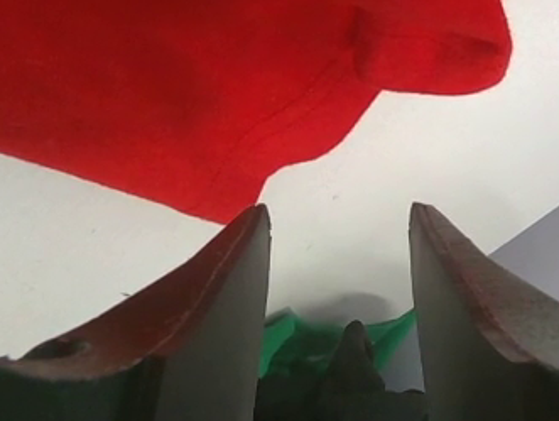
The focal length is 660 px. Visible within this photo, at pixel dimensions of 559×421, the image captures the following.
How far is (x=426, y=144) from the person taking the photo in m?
0.25

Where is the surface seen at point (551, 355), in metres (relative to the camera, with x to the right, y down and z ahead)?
(0.028, 0.015, 0.066)

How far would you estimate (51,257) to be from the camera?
0.21 meters

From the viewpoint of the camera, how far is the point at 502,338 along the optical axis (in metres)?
0.07

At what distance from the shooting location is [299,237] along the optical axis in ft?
0.89

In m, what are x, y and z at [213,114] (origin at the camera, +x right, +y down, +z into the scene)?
(-0.017, -0.025, 0.174)

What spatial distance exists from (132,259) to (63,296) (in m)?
0.03

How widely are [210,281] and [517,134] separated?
0.21 meters

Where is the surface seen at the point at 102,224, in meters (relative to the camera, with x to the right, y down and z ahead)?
(-0.053, 0.004, 0.205)

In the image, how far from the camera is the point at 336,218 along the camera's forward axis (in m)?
0.27

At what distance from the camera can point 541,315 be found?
0.08 metres

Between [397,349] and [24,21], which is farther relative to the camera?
[397,349]

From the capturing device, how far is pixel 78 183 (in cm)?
18.4

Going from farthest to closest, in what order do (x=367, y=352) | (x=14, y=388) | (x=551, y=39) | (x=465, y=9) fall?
1. (x=367, y=352)
2. (x=551, y=39)
3. (x=465, y=9)
4. (x=14, y=388)

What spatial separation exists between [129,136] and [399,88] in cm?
6.8

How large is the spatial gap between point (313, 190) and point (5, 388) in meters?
0.20

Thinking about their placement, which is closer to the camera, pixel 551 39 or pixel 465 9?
pixel 465 9

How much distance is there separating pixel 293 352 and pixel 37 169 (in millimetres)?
202

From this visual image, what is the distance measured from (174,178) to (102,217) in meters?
0.04

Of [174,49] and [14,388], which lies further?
[174,49]

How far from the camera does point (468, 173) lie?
0.29 m

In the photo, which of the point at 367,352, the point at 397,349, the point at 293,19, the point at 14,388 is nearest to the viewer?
the point at 14,388

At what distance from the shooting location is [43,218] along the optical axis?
0.19 m
